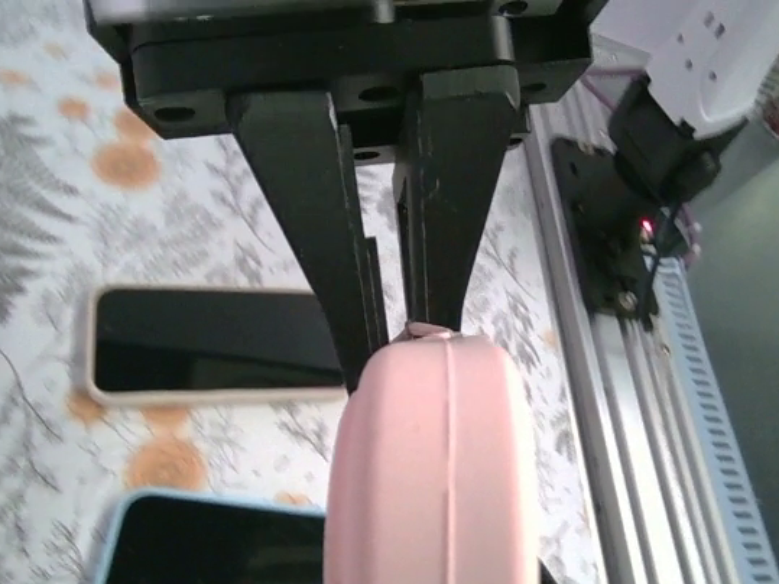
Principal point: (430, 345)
[request] Relative to the camera, what is the 3D location of the blue-edged phone? Give three values in centimetres along the axes x right, y down, z forward.
[reply] (-10.8, 11.3, 30.3)
